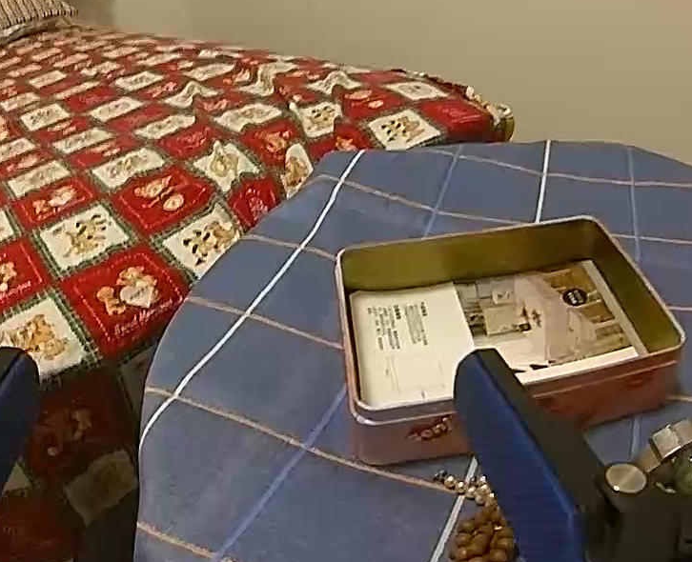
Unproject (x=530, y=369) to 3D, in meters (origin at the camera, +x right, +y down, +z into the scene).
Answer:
(0.122, 0.060, 0.371)

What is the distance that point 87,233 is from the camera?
53.3cm

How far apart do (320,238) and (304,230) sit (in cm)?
1.7

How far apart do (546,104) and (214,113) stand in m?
1.192

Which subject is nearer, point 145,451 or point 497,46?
point 145,451

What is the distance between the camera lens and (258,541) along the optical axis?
0.898 feet

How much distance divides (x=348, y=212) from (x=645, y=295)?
271mm

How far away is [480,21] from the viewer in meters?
1.598

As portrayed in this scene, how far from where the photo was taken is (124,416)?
0.490m

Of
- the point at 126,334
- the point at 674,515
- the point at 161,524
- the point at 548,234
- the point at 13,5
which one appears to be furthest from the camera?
the point at 13,5

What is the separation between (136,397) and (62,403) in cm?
7.0

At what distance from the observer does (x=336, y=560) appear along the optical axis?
0.267 meters

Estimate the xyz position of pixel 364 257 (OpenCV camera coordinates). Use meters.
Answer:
(0.013, -0.017, 0.422)

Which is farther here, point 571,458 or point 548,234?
point 548,234

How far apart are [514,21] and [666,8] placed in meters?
0.473

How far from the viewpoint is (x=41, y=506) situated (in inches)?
18.20

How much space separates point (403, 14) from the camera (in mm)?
1769

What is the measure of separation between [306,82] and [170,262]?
1.457 ft

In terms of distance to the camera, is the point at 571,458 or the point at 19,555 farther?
the point at 19,555

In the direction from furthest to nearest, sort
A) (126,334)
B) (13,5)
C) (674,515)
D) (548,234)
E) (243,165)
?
1. (13,5)
2. (243,165)
3. (126,334)
4. (548,234)
5. (674,515)

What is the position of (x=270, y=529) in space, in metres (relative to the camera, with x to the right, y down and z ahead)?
(-0.034, 0.128, 0.281)

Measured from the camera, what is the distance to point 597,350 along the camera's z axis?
1.229 ft

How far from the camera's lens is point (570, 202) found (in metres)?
0.525
